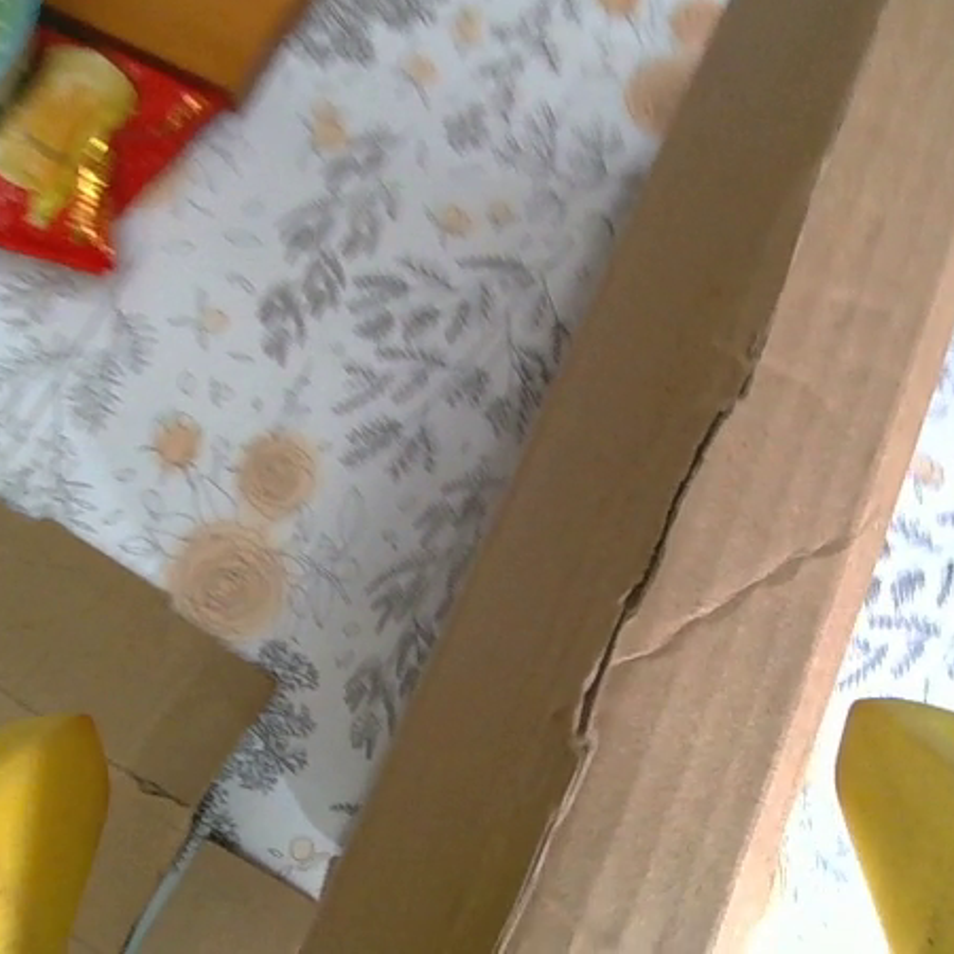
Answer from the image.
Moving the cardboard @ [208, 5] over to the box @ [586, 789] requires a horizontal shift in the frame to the right.
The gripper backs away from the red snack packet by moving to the right.
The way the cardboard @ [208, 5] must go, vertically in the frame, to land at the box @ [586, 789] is down.
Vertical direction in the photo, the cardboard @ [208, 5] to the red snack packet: down.
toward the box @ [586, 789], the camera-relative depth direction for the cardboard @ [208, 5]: closer
